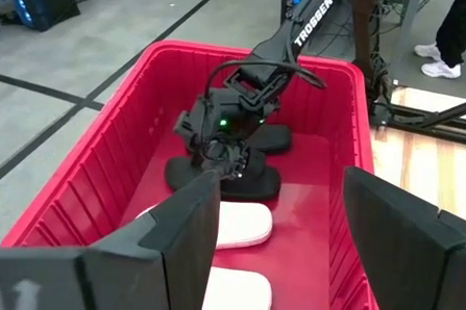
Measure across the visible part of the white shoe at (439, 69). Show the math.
True size: about 27.1 cm
Endpoints: (421, 68), (460, 71)
Apparent size = sqrt((460 - 421)^2 + (71 - 68)^2) = 39 px
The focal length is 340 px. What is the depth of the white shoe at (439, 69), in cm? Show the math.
Depth = focal length * true size / apparent size = 340 * 27.1 / 39 = 236.3 cm
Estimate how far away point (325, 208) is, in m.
0.663
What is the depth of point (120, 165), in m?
0.601
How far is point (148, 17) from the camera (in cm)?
316.2
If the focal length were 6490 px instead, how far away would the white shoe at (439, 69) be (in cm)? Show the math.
Depth = focal length * true size / apparent size = 6490 * 27.1 / 39 = 4509.7 cm
